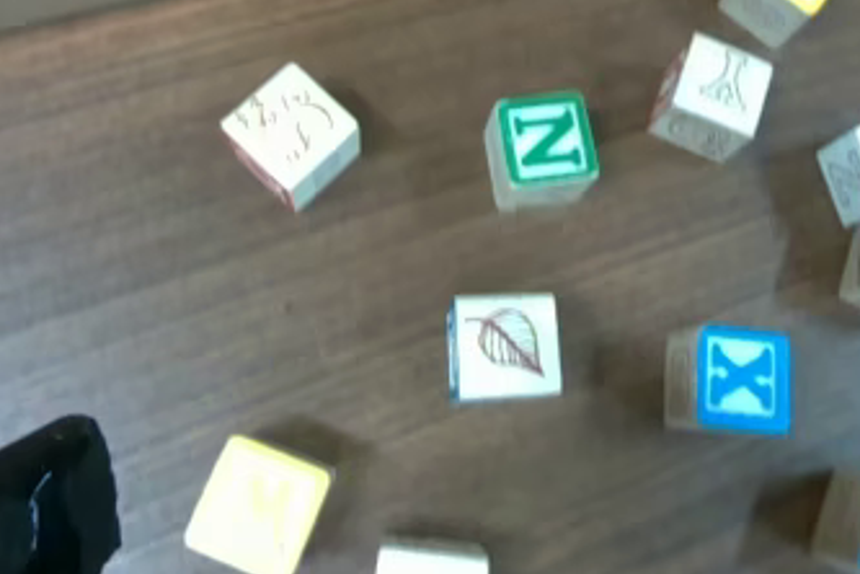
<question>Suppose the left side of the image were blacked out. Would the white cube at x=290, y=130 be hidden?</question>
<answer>yes</answer>
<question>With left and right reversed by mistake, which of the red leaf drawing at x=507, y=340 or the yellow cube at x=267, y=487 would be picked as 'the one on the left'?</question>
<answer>the red leaf drawing</answer>
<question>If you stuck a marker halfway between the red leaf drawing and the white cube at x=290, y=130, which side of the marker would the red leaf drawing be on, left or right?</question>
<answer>right</answer>
